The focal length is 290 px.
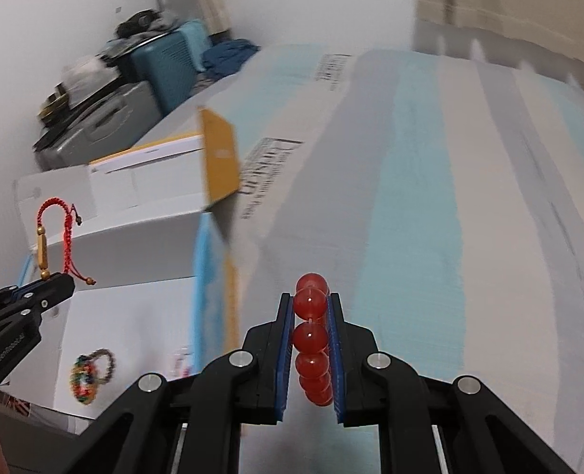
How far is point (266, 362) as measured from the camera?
0.263 feet

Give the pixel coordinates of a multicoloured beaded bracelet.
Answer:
[90, 375]

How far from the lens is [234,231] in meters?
0.466

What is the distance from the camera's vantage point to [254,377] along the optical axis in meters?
0.075

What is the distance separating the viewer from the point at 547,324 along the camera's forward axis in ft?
0.890

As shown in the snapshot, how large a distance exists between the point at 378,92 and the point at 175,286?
74.5 centimetres

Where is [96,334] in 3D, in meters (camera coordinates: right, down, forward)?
(-0.311, 0.154, 0.370)

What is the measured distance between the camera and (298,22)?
1.005 m

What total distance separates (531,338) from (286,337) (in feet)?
1.205

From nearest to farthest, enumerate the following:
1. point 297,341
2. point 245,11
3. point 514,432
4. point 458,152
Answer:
1. point 514,432
2. point 297,341
3. point 458,152
4. point 245,11

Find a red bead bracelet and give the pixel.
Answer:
[312,340]

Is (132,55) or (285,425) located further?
(132,55)

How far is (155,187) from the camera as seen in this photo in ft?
1.799

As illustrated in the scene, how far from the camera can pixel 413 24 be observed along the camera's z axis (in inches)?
33.92

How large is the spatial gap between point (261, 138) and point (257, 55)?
0.665 meters

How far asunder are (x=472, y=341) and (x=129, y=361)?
451 millimetres

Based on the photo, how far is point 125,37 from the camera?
2.632ft

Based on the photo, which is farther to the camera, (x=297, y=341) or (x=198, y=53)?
(x=198, y=53)

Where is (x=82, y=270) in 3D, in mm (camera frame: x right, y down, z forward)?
(-342, 55, 387)
